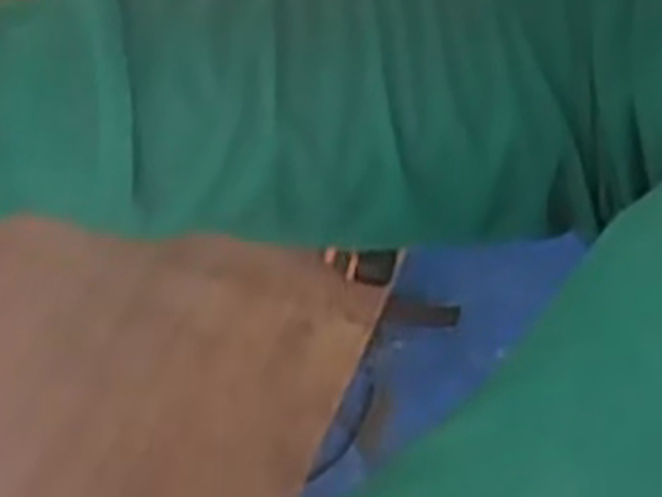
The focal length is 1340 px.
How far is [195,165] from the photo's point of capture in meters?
0.398

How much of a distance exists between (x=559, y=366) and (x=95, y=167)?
149mm

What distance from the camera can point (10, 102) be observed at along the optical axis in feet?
1.186

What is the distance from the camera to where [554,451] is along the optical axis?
299 millimetres

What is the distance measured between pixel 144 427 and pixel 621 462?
1.996ft

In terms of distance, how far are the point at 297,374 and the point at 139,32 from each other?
0.516 meters

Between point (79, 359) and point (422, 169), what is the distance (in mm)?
502

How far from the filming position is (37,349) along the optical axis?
0.866 m

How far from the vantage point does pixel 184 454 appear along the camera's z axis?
2.770 ft

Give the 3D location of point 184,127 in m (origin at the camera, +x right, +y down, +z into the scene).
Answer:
(-0.043, -0.035, 0.389)

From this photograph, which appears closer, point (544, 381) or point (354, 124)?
point (544, 381)

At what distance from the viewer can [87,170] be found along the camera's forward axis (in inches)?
15.22

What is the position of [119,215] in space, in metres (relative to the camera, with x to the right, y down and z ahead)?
(-0.065, -0.010, 0.407)

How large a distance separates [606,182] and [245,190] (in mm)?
119

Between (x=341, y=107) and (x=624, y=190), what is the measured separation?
0.329 feet

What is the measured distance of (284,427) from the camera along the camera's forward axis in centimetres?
85.2

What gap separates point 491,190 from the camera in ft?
1.417

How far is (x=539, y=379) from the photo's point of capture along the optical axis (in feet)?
1.063

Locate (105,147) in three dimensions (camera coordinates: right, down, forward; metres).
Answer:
(-0.065, -0.029, 0.383)
